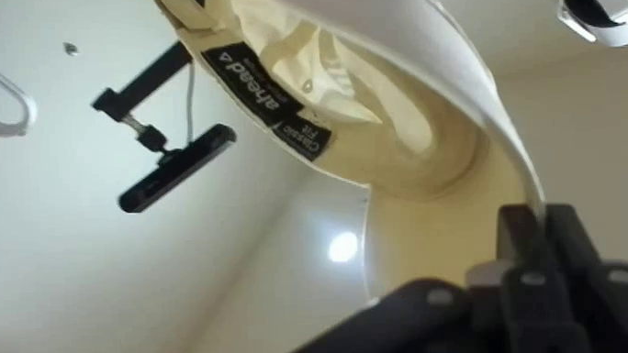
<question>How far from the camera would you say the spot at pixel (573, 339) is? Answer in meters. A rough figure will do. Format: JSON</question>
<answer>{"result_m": 0.10}</answer>
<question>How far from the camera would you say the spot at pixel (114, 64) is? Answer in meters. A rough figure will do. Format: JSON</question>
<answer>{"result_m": 3.47}</answer>
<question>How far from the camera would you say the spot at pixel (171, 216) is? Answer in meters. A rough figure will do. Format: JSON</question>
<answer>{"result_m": 3.74}</answer>
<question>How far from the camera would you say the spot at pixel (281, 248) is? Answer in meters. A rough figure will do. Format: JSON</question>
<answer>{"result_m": 3.85}</answer>
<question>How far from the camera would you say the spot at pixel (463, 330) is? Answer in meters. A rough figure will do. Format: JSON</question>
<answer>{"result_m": 0.12}</answer>
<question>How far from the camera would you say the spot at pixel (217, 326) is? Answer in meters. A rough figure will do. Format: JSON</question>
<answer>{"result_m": 3.91}</answer>
